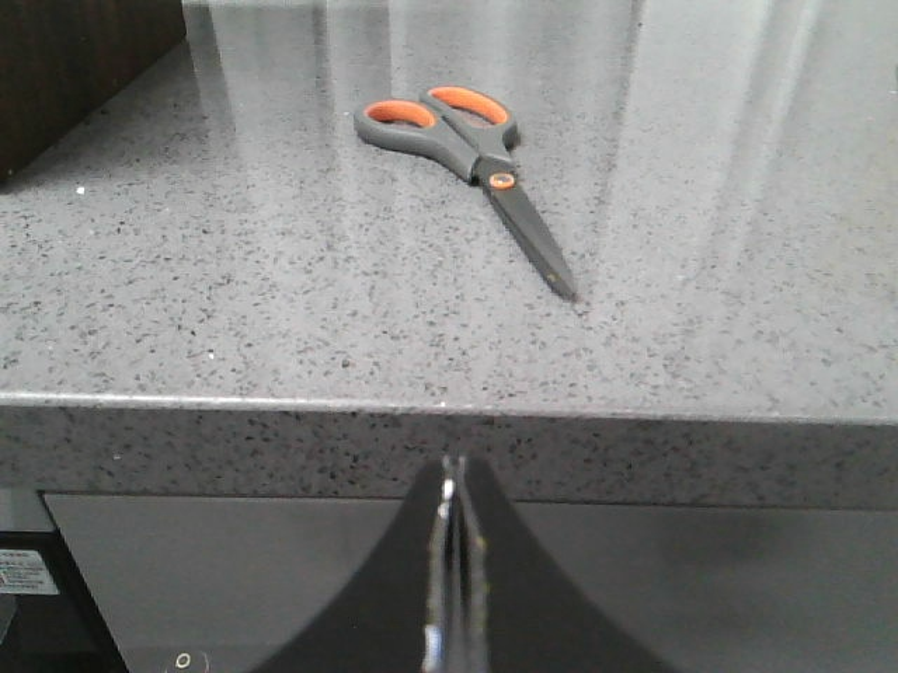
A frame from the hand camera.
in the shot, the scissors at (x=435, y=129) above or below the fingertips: above
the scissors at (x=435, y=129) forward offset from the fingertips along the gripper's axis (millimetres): 252
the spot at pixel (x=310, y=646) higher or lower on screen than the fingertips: lower
